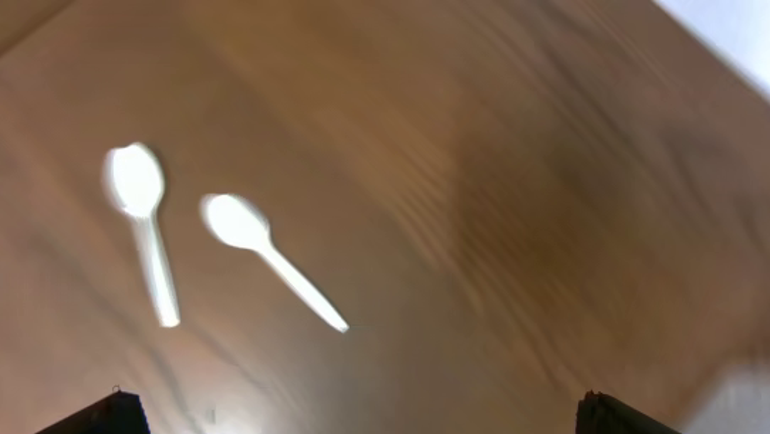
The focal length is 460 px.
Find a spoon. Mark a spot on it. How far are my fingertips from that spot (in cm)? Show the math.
Where the fingertips would meet: at (351, 420), depth: about 9.5 cm
Spoon: at (135, 185), depth: about 42.9 cm
Ahead = object depth - fingertip depth = 42.9 - 9.5 = 33.4 cm
Right of the fingertips: about -20.5 cm
Down from the fingertips: about -10.0 cm
Distance = sqrt(ahead^2 + right^2 + down^2) = sqrt(33.4^2 + (-20.5)^2 + (-10.0)^2) = 40.4 cm
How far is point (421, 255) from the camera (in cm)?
41.6
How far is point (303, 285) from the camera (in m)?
0.411
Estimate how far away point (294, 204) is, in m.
0.426
